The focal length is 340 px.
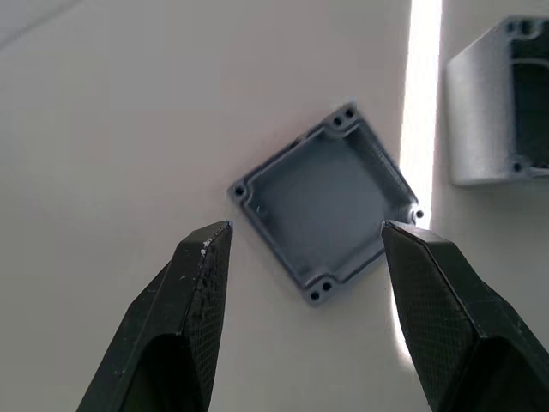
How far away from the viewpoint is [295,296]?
0.538ft

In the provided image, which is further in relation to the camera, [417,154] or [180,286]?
[417,154]

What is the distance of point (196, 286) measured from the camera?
6.4 centimetres

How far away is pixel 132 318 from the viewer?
0.198ft

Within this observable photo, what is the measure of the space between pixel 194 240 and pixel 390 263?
0.06 metres

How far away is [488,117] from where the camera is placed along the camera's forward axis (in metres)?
0.16

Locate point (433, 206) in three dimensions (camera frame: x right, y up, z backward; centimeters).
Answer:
(8.7, -0.1, -18.2)

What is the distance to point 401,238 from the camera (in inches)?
3.45

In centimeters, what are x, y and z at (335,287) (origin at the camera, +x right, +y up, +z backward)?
(2.9, -3.9, -15.9)

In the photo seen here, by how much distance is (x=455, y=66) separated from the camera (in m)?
0.18

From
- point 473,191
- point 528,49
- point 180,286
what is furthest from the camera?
point 473,191

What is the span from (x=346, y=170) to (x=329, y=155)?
1.1cm

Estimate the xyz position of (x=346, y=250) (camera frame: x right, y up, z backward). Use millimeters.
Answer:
(36, -22, -167)

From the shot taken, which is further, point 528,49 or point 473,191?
point 473,191

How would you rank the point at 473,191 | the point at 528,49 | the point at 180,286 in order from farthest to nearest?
the point at 473,191 > the point at 528,49 > the point at 180,286

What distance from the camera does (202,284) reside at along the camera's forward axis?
0.07 m

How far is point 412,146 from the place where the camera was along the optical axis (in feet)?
0.60

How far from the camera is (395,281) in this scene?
9.2cm

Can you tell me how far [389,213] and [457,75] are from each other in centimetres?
8.3

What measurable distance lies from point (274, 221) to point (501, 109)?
0.12m

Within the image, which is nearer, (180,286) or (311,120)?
(180,286)

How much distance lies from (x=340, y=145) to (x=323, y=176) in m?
0.02

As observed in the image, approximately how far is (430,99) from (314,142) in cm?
7.3
